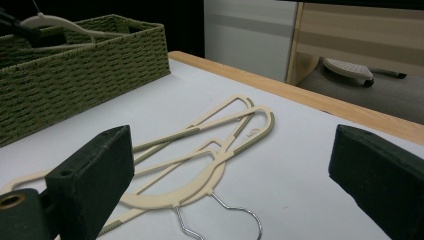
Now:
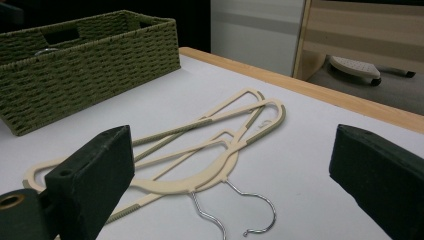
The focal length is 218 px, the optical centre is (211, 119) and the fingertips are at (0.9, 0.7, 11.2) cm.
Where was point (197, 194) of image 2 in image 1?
[182, 209]
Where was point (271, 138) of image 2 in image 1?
[259, 147]
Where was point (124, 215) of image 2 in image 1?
[105, 232]
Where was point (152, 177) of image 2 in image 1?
[136, 191]
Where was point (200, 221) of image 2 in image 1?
[183, 238]
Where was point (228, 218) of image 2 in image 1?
[212, 235]
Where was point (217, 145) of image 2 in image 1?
[204, 155]
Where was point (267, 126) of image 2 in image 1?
[255, 135]
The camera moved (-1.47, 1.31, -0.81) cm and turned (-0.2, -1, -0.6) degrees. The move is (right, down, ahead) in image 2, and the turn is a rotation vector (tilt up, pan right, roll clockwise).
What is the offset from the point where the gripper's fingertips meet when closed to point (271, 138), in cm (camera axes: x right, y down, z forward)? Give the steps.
Same point in image 1: (259, 147)
Lens distortion: small
With the camera's turn undone = (259, 147) rotated by (0.2, 1, 0.6) degrees = (263, 147)
Disparity in y = 147 - 138 = 9 px, too small to triangulate
Depth ~ 34.2 cm
Right of the camera = (x - centre x) * depth / focal length = (271 - 211) * 34.2 / 218 = 9.4 cm
Down from the camera = (y - centre y) * depth / focal length = (138 - 119) * 34.2 / 218 = 3.0 cm
Offset = (right, down, depth) - fingertips = (9.4, 3.0, 34.2) - (0.9, 0.7, 11.2) = (8.5, 2.3, 23.0) cm
Would the fingertips close on that exact spot? no
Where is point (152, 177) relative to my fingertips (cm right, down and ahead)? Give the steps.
Same point in image 1: (136, 191)
Lens distortion: small, but the shift is too small to rely on once the turn is undone
Depth ~ 29.0 cm
Right of the camera = (x - centre x) * depth / focal length = (152 - 211) * 29.0 / 218 = -7.8 cm
Down from the camera = (y - centre y) * depth / focal length = (177 - 119) * 29.0 / 218 = 7.7 cm
Offset = (right, down, depth) - fingertips = (-7.8, 7.7, 29.0) - (0.9, 0.7, 11.2) = (-8.7, 7.0, 17.8) cm
Would the fingertips close on that exact spot? no
